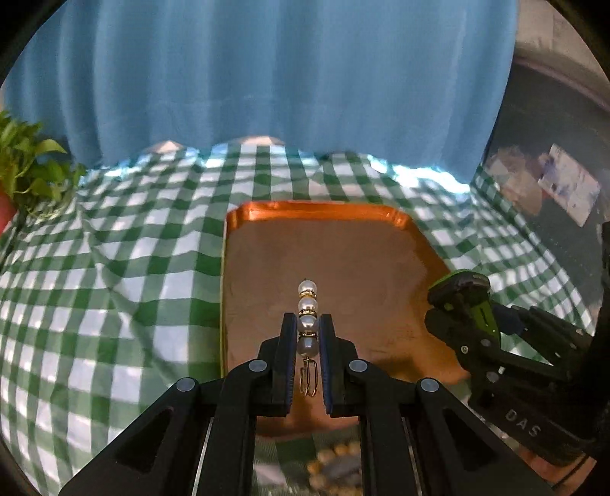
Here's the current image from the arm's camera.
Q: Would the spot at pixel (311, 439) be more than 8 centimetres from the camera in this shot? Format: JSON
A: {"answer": true}
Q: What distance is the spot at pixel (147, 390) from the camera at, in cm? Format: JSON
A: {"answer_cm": 12.7}
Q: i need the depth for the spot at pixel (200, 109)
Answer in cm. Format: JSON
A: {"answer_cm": 32.5}
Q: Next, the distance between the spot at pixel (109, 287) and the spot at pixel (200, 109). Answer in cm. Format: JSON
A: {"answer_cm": 32.9}
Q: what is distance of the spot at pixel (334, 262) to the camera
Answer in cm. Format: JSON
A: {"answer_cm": 25.7}
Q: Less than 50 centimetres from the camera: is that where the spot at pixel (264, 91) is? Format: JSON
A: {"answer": true}
